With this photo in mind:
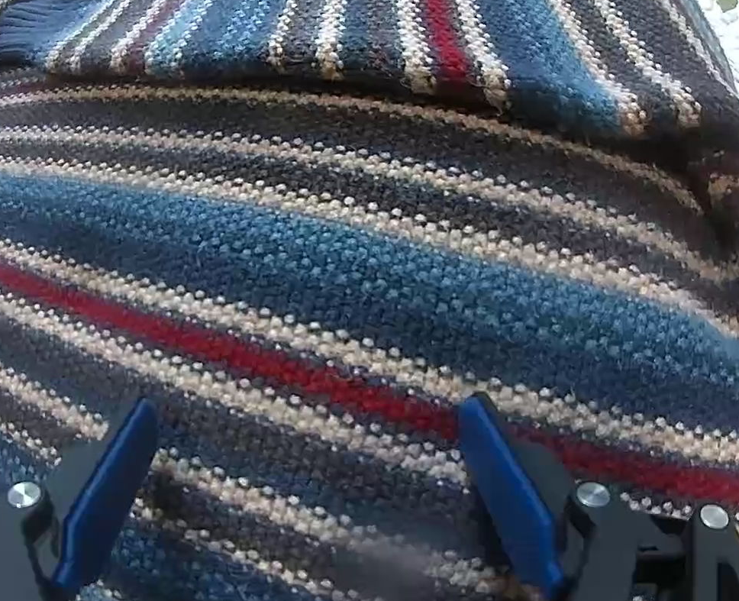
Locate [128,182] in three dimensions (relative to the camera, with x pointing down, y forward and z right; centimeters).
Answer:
(-4.2, 14.8, -8.5)

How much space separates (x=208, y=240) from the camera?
138 millimetres

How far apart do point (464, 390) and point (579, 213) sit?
2.50 inches

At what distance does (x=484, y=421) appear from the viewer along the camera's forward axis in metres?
0.103

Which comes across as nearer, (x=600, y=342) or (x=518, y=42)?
(x=600, y=342)

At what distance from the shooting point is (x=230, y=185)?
5.64 inches

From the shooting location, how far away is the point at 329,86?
0.154m

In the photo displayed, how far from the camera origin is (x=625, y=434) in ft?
0.360

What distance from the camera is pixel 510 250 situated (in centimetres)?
13.0

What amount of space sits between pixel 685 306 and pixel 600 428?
46 mm

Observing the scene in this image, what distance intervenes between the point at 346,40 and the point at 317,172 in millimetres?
47

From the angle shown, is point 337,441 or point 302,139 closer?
point 337,441

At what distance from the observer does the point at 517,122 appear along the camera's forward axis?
143 millimetres

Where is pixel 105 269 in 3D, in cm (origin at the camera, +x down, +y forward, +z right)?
(-1.0, 13.9, -8.8)

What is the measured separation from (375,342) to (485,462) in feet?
0.145

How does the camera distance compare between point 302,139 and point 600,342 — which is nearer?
point 600,342

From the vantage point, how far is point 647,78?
0.124 meters

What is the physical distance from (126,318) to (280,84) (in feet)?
0.319

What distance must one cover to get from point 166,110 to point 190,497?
13.9 cm

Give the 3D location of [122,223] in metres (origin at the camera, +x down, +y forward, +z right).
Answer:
(-0.026, 0.144, -0.084)

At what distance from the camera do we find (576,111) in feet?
0.420
